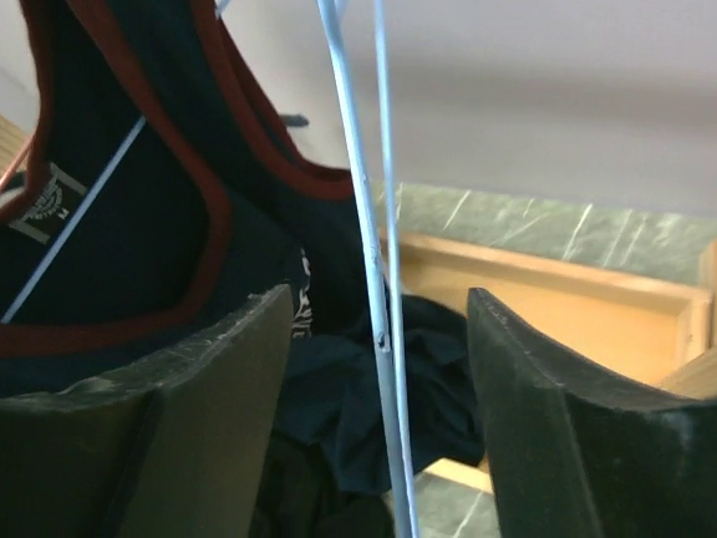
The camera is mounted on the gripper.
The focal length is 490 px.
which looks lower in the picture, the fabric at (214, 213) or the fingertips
The fingertips are lower in the picture.
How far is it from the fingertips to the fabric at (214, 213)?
I'd put it at 23.3 cm.
